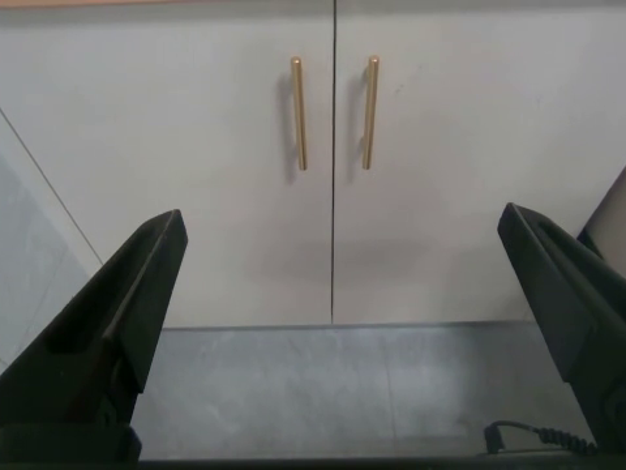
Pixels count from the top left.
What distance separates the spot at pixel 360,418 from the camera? 33.3 inches
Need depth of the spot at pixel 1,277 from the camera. 20.8 inches
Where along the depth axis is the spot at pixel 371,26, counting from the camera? 16.4 inches
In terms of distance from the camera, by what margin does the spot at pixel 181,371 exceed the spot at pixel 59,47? 18.4 inches
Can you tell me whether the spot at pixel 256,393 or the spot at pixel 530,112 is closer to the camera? the spot at pixel 530,112
